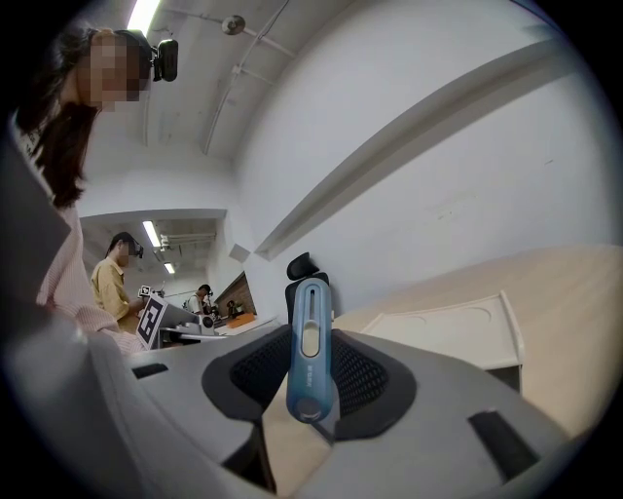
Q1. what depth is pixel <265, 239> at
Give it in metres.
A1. 1.405 metres, roughly.

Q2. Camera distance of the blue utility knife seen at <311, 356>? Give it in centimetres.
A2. That's 9.6 centimetres.

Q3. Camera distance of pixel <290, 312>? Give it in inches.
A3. It's 47.8 inches away.

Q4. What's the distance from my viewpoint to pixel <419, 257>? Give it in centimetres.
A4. 64.9 centimetres, roughly.

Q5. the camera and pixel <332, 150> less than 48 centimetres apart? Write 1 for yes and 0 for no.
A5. 0

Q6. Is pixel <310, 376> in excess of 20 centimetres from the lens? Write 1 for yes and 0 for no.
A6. 0

